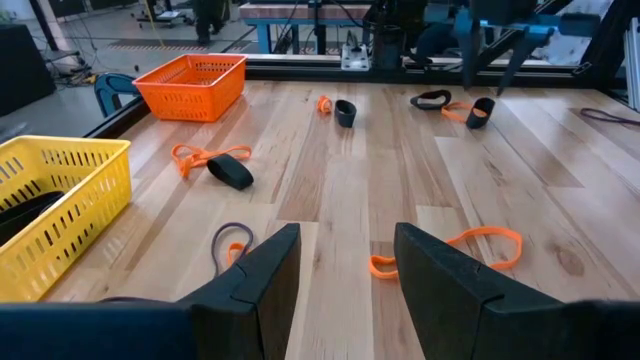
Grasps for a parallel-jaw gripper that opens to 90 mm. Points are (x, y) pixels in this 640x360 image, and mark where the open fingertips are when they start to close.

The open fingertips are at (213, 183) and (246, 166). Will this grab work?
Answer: Yes

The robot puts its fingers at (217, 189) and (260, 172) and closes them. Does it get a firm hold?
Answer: Yes

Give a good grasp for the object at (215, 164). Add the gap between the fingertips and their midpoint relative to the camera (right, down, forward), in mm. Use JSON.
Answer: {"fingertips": [[215, 194], [242, 160]], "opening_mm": 64, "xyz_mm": [-95, -7, 335]}

